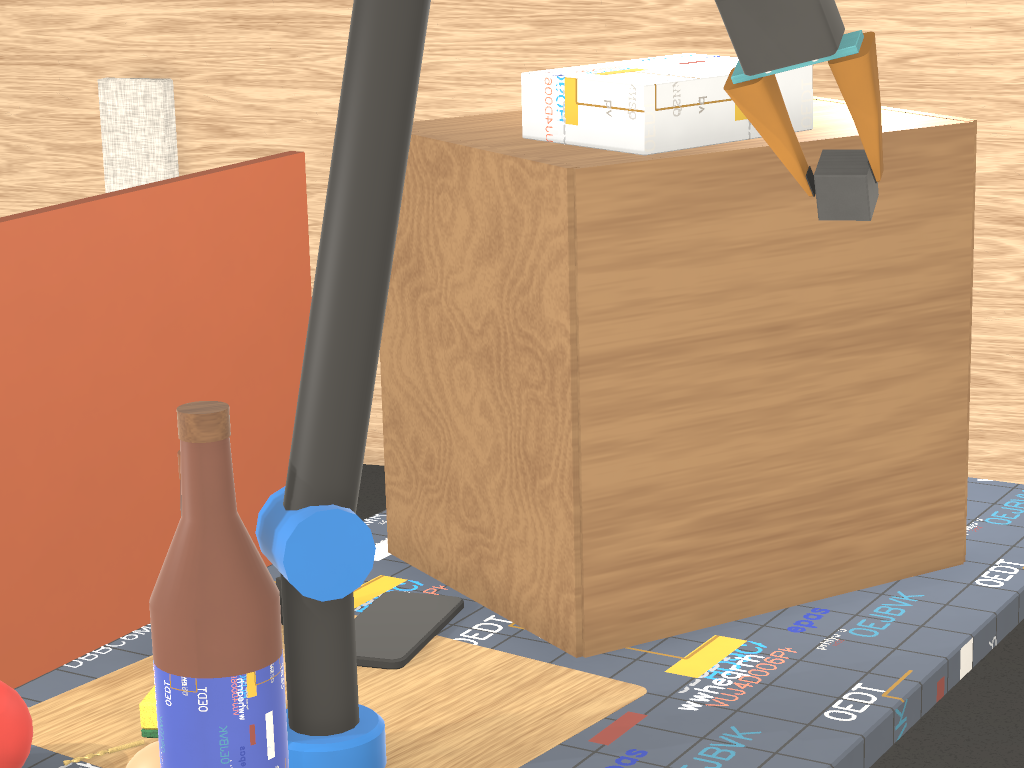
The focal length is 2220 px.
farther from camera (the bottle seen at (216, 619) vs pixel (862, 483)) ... Pixel (862, 483).
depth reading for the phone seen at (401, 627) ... 1.75 metres.
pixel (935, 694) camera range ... 1.67 metres.
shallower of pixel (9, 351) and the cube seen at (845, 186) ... The cube seen at (845, 186).
